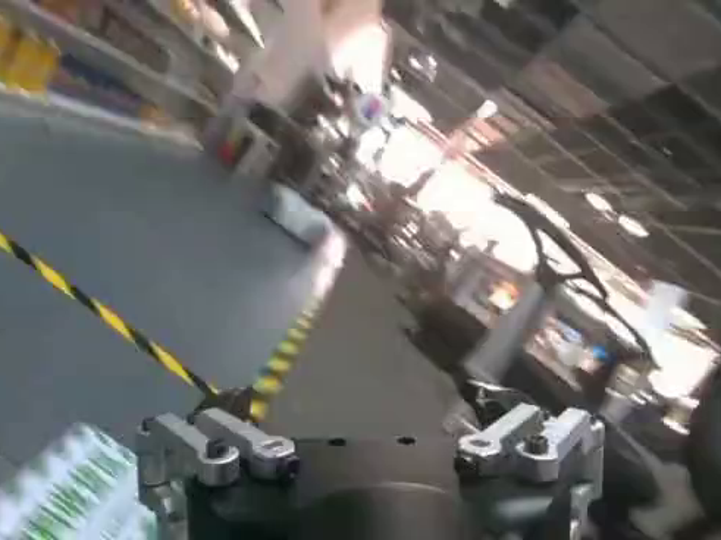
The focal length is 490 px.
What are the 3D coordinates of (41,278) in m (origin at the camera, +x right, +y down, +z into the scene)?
(-0.792, 0.020, 1.167)

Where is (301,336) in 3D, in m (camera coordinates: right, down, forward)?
(-0.257, 0.290, 2.102)

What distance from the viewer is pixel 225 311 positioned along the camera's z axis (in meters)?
1.776

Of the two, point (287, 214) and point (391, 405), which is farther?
point (287, 214)

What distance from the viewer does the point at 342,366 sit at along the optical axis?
2119 mm

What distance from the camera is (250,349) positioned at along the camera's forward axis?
1631 mm

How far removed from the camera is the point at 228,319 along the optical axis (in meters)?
1.740

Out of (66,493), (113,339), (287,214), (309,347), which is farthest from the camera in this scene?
(287,214)

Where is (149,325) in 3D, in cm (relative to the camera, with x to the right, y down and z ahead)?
(-58.6, 15.3, 131.7)

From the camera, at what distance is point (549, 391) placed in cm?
78.6

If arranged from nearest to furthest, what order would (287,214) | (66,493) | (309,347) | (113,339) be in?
(66,493) < (113,339) < (309,347) < (287,214)

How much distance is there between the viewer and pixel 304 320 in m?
2.367

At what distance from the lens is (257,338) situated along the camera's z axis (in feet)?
5.748

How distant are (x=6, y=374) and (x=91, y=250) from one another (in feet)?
2.414

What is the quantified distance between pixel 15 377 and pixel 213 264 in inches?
53.00

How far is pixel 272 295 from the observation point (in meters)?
2.361

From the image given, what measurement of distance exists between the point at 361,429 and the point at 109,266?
3.199 ft

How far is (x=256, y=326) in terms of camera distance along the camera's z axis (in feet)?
6.057

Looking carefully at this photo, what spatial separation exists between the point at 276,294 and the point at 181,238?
533 mm

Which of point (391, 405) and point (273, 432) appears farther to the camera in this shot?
point (391, 405)

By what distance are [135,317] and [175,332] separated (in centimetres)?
12.4

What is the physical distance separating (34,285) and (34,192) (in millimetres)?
628

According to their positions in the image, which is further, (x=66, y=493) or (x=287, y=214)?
(x=287, y=214)
